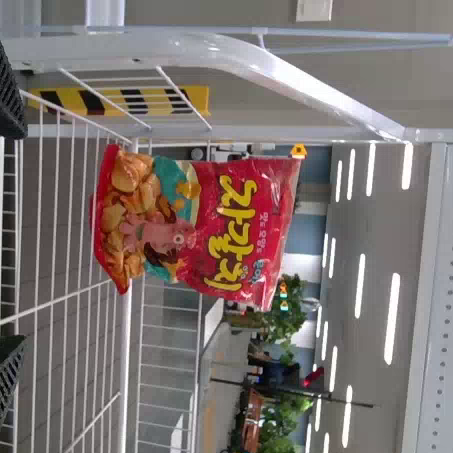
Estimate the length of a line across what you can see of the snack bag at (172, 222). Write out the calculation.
True size ≈ 20.7 cm
Edges: (95, 214), (285, 234)
Size in the image = √((285 - 95)² + (234 - 214)²) = 191 px
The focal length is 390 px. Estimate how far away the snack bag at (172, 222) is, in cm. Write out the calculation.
Distance = focal length · true size / size in the image = 390 · 20.7 / 191 = 42.3 cm
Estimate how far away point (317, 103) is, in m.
0.299
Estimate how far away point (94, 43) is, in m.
0.230
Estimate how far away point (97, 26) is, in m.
1.237
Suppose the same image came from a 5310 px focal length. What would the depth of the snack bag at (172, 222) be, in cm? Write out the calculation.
Distance = focal length · true size / size in the image = 5310 · 20.7 / 191 = 575.5 cm
